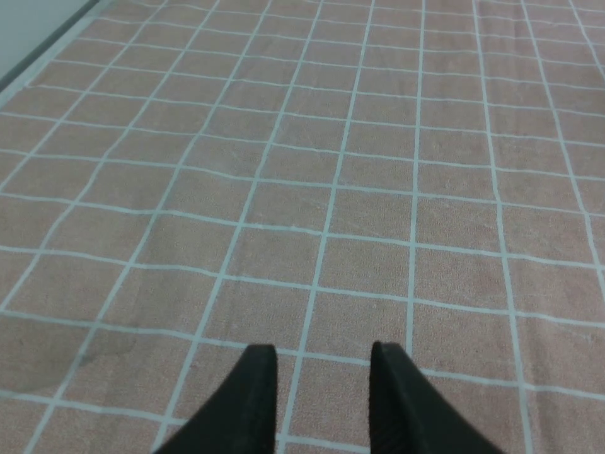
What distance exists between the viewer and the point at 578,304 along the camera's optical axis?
0.933 feet

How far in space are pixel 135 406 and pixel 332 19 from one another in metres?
0.404

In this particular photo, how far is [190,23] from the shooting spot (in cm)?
51.5

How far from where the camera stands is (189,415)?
0.234m

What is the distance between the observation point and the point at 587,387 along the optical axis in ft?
0.818

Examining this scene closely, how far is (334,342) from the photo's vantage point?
0.263 metres

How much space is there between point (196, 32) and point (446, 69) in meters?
0.217

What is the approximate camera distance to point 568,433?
23.3cm

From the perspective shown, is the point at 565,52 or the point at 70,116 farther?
the point at 565,52

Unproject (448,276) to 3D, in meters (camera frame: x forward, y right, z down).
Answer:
(0.296, 0.076, 0.026)

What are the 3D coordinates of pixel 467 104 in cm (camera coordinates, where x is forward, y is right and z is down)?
(42.3, 12.2, -9.1)

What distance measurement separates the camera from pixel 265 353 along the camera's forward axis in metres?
0.111

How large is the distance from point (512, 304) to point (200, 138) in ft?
0.729

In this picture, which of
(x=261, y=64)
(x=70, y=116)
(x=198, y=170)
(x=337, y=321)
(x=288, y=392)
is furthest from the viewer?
(x=261, y=64)

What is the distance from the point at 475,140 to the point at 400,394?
0.325 metres

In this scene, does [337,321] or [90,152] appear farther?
[90,152]

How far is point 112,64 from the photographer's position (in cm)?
45.4

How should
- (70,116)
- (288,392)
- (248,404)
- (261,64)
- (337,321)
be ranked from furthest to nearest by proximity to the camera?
(261,64), (70,116), (337,321), (288,392), (248,404)

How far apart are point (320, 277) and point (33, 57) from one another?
1.078 ft

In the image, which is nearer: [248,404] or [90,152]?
[248,404]

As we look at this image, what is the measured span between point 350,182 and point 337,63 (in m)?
0.157

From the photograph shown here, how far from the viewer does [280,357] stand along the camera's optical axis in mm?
256

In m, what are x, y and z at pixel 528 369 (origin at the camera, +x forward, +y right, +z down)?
(0.255, 0.101, 0.064)
